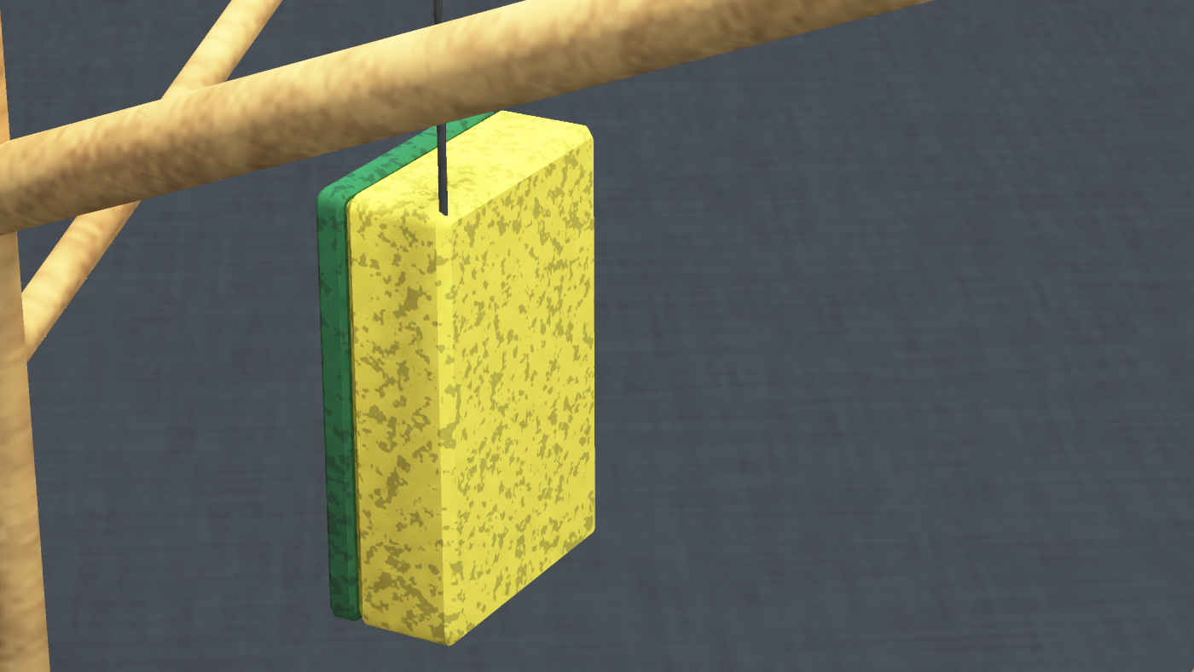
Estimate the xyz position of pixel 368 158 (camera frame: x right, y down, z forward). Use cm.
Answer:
(-7.1, -5.5, 112.2)

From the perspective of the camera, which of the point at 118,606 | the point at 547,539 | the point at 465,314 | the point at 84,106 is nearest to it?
the point at 465,314

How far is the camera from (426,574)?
0.674 meters

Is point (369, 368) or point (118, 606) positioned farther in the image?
point (118, 606)

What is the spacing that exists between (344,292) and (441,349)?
2.2 cm

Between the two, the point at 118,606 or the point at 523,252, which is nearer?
the point at 523,252

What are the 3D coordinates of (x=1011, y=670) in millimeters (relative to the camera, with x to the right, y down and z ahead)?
(94, 76, 814)

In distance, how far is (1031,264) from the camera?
1038mm

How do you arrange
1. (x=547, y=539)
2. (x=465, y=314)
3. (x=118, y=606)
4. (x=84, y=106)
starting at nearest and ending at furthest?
(x=465, y=314)
(x=547, y=539)
(x=118, y=606)
(x=84, y=106)

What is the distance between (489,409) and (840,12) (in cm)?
24.5

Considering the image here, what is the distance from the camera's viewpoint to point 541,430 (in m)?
0.693

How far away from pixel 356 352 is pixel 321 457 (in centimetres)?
26.0

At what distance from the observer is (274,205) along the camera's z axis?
1.085m

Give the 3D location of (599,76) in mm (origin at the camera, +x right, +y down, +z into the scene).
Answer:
(0, -33, 459)

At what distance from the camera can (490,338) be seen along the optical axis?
2.189ft

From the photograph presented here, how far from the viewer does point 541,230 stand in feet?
2.221

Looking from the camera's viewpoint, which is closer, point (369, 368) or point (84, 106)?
point (369, 368)

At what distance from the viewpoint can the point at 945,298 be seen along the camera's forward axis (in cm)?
101.5

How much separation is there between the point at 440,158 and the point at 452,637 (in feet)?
0.313

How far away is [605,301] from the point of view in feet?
3.329

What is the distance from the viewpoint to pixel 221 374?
38.17 inches

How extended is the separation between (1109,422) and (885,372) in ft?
0.213

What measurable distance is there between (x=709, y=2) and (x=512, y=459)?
0.250m
